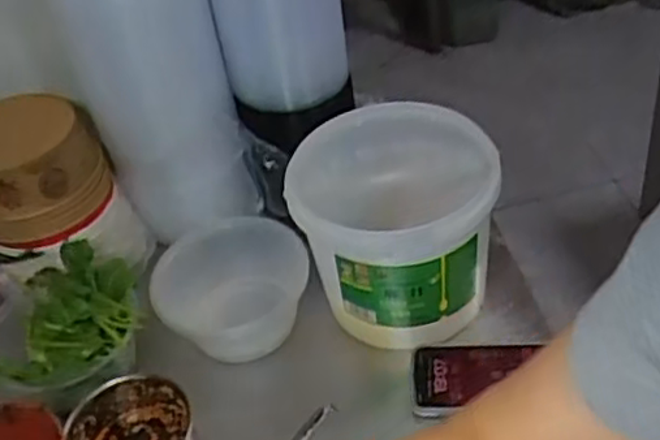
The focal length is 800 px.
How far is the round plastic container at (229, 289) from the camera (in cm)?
89.4
